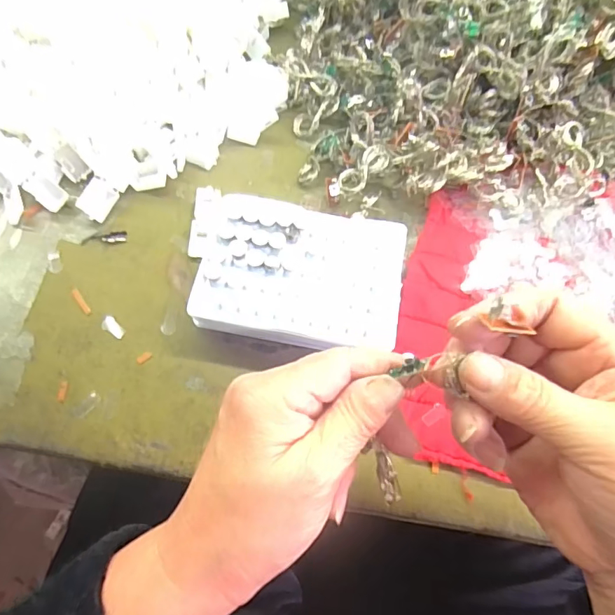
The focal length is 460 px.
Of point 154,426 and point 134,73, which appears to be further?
point 134,73

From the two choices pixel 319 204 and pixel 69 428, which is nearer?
pixel 69 428

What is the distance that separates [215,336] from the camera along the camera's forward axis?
319mm

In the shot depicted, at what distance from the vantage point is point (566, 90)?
1.310ft

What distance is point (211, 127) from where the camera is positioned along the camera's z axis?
38.4 cm

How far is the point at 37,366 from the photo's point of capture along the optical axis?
0.301 m

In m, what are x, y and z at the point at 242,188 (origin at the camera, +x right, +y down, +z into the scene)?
(-0.053, -0.096, 0.372)

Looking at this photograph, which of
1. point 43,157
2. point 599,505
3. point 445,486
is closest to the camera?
point 599,505

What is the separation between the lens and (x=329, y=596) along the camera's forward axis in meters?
0.396

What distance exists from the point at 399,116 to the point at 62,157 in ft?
0.865

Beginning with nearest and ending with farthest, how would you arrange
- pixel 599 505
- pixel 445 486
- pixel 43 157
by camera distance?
1. pixel 599 505
2. pixel 445 486
3. pixel 43 157

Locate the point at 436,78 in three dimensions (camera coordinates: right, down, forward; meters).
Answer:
(0.109, -0.195, 0.394)

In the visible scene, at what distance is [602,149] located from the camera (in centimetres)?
39.6

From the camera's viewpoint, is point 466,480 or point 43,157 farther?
point 43,157

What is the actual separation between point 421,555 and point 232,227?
317 mm

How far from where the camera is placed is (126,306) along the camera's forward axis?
326mm

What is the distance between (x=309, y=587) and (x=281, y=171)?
35.3 cm

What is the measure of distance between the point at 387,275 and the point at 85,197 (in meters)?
0.227

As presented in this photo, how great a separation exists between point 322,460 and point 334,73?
1.116ft

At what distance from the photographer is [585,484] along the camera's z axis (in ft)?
0.551

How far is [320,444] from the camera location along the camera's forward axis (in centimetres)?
18.3

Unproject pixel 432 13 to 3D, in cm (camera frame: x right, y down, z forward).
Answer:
(10.2, -24.0, 37.8)

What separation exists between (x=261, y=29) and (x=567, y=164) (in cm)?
30.0
